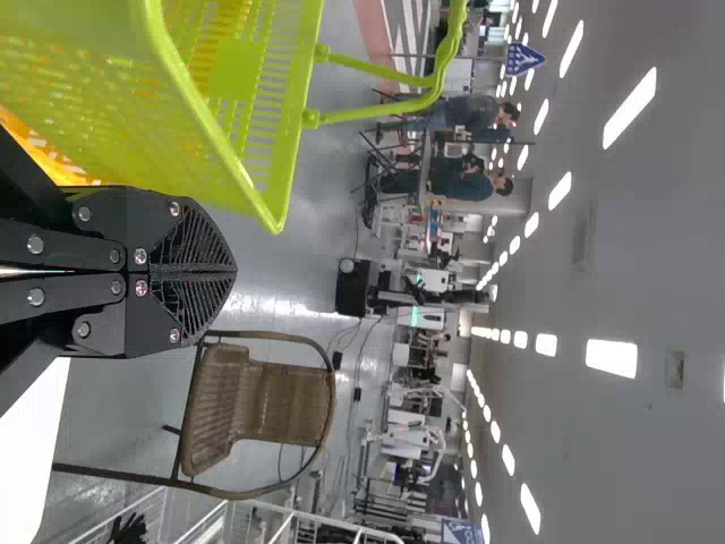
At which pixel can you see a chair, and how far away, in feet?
<210, 419>, 5.0 ft
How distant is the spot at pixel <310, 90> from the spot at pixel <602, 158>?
It comes to 11.5 ft.
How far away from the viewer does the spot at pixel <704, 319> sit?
Estimated at 9.1 ft.
